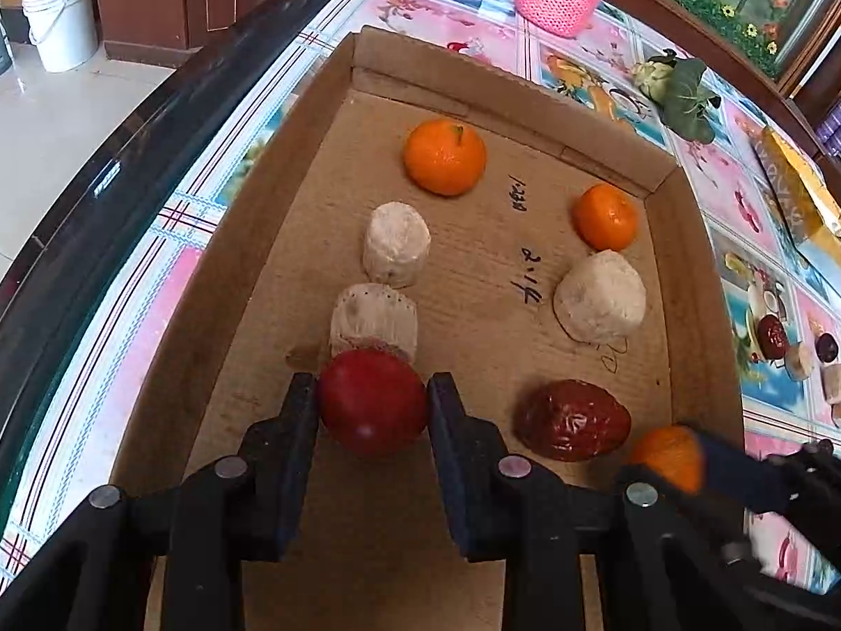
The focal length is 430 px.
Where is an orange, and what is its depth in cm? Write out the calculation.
Position in the image: (443, 154)
Opposite edges: (405, 144), (484, 170)
Size in the image = sqrt((484 - 405)^2 + (170 - 144)^2) = 83 px
Actual size ≈ 3.5 cm
Distance = focal length * actual size / size in the image = 430 * 3.5 / 83 = 18.1 cm
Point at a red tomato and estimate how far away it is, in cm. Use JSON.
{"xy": [369, 395], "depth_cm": 10.8}
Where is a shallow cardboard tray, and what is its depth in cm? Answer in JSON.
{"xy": [373, 613], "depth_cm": 10.1}
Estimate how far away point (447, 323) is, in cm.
15.6
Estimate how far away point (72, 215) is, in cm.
15.1
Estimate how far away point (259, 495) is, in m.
0.072
